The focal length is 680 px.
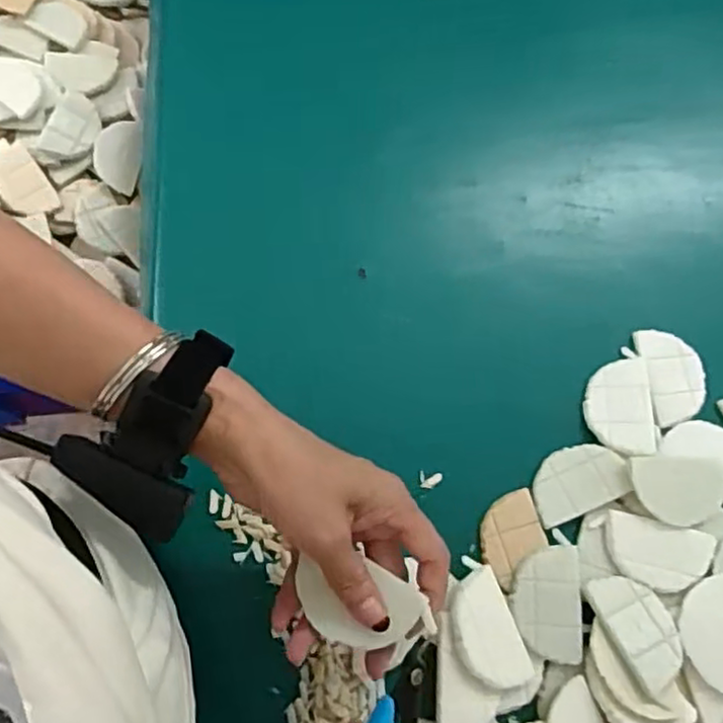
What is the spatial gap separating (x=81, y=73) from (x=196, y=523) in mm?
457

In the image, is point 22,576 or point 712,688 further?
point 712,688

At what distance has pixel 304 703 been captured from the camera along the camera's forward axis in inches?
16.26

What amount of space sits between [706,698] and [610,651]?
0.067 meters

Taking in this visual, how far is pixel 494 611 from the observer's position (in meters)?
0.414

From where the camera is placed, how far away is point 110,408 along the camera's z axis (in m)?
0.325

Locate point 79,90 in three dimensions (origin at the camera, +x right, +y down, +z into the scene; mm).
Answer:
(-263, -253, 637)

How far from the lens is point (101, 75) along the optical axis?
64.8 cm

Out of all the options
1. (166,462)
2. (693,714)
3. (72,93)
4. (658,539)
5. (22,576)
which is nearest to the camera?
(22,576)

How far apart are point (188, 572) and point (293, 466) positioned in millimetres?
159

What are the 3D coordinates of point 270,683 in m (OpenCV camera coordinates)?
(-0.056, 0.197, 0.418)

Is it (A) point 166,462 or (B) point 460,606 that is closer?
(A) point 166,462

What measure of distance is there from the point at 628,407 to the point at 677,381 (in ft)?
0.148

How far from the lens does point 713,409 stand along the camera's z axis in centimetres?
47.1

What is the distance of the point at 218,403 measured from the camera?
1.050 feet

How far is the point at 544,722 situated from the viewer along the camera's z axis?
397 millimetres

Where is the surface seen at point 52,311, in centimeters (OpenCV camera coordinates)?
(-14.1, -2.3, 31.1)

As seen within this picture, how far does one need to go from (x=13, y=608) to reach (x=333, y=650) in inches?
9.18

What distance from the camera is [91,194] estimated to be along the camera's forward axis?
2.090 feet

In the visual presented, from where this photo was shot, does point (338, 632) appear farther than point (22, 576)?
Yes

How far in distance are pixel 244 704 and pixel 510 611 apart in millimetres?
172

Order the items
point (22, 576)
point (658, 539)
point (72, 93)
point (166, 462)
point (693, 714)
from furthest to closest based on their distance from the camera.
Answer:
point (72, 93) > point (658, 539) > point (693, 714) > point (166, 462) > point (22, 576)

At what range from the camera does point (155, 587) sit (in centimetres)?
37.1
